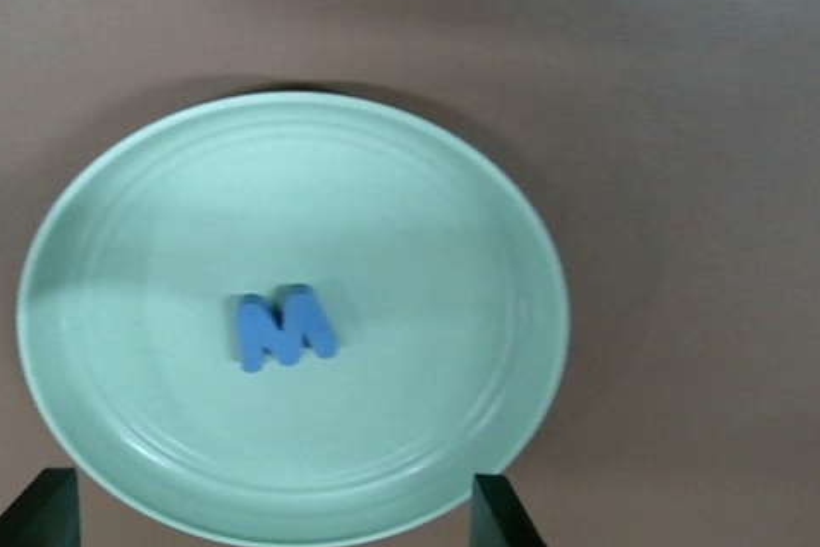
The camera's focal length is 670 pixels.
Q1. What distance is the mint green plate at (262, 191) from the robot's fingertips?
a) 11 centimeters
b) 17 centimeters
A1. a) 11 centimeters

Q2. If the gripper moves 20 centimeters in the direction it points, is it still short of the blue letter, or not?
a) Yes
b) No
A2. b) No

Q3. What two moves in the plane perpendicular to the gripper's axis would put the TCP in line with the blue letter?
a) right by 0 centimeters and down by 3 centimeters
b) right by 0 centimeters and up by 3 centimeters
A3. b) right by 0 centimeters and up by 3 centimeters

